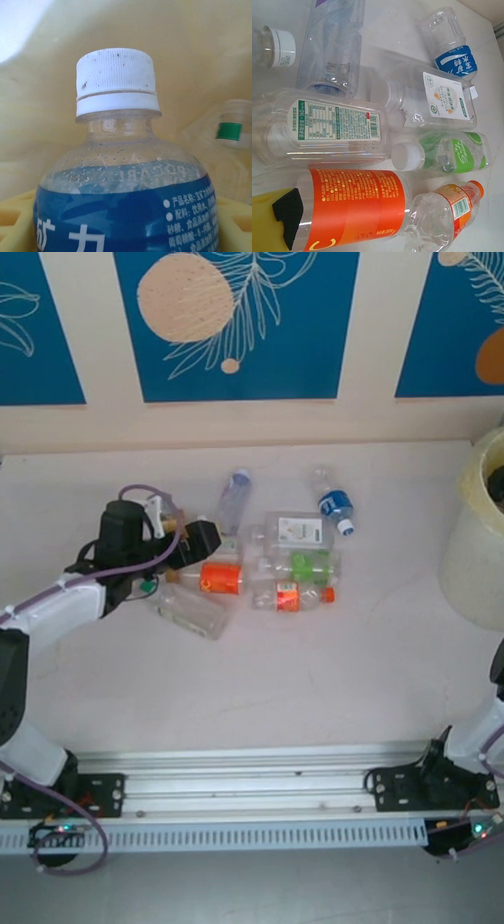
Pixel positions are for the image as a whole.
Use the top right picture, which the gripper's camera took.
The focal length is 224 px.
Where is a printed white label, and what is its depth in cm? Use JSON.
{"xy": [322, 131], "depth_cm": 16.3}
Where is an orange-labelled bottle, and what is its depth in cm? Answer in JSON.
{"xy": [356, 209], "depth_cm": 16.2}
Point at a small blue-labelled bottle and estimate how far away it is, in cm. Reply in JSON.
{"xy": [452, 48], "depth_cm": 36.4}
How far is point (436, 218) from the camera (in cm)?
22.2
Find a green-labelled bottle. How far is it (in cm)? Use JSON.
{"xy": [452, 153], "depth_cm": 27.1}
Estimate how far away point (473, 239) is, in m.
0.334
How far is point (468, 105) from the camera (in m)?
0.335
